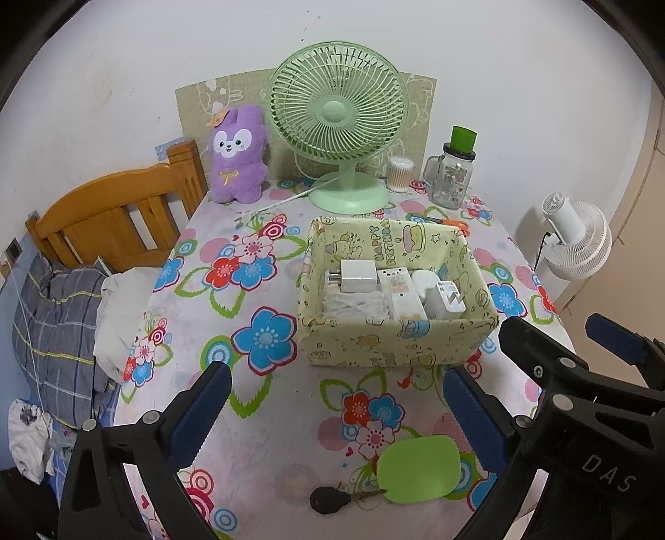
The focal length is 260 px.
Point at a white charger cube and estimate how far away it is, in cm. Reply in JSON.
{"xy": [358, 274], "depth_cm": 32.0}
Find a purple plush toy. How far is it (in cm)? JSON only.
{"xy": [239, 171], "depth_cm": 45.9}
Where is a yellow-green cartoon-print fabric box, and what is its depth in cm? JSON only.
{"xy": [331, 342], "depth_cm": 23.1}
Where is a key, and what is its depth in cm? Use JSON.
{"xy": [326, 499], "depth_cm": 18.3}
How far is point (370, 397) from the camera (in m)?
0.263
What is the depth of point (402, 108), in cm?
30.1
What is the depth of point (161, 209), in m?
0.568
